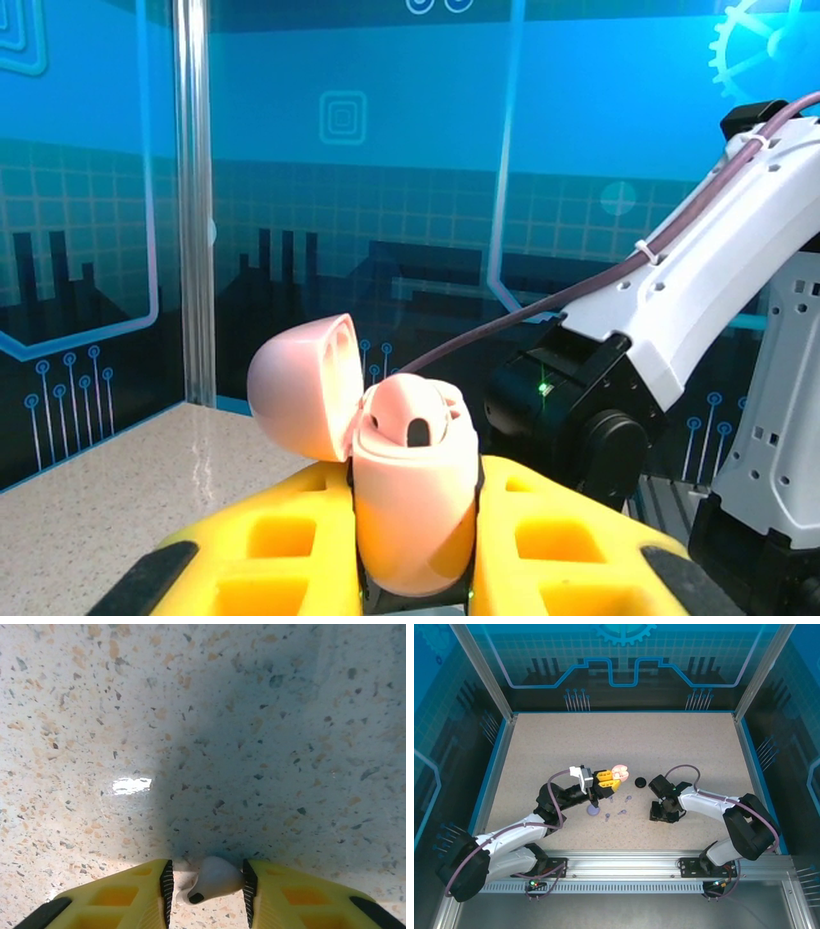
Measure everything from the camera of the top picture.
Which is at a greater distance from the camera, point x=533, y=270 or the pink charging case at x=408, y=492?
point x=533, y=270

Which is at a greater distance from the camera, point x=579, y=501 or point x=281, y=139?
point x=281, y=139

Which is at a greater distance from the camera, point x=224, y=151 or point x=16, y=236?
point x=224, y=151

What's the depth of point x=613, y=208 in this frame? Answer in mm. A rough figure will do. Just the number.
653

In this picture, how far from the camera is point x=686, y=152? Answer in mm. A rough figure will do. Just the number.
615

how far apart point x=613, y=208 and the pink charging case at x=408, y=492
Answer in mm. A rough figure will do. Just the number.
659

